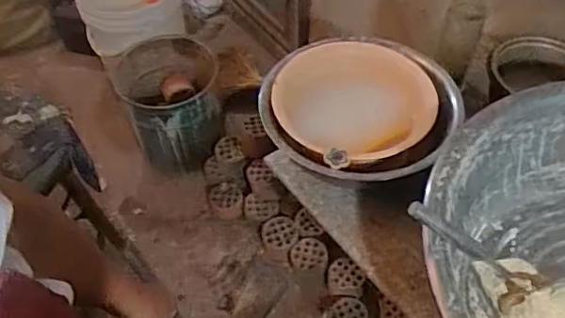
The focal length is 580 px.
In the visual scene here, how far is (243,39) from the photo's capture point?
7.191 ft

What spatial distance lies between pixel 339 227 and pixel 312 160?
118mm

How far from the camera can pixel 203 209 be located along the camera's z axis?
1.68 metres

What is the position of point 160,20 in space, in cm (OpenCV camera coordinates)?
(-37.0, -42.2, 176.1)

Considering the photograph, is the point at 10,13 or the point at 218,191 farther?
the point at 10,13

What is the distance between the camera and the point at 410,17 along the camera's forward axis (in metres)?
1.48

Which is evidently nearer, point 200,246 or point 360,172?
point 360,172

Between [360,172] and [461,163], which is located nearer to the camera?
[461,163]

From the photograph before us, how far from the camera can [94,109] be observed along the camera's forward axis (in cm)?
212.7

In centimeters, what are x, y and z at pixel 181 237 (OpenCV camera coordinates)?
(-29.3, 22.8, 168.0)

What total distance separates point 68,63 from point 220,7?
0.61m

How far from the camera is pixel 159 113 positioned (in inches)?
62.46

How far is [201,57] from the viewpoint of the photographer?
175.0 centimetres

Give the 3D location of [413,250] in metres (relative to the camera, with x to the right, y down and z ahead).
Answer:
(0.198, 0.138, 0.872)

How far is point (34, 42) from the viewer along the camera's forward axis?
87.32 inches

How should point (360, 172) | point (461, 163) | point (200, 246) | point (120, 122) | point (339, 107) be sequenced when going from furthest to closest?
point (120, 122), point (200, 246), point (339, 107), point (360, 172), point (461, 163)

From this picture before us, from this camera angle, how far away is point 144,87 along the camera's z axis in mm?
1758

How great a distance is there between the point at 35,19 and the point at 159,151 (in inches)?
33.92

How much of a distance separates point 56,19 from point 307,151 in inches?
63.62

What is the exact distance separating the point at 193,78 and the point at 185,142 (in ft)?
0.69

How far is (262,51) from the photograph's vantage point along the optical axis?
216.2 cm

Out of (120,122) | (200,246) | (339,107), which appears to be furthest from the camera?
(120,122)

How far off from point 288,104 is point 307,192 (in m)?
0.17
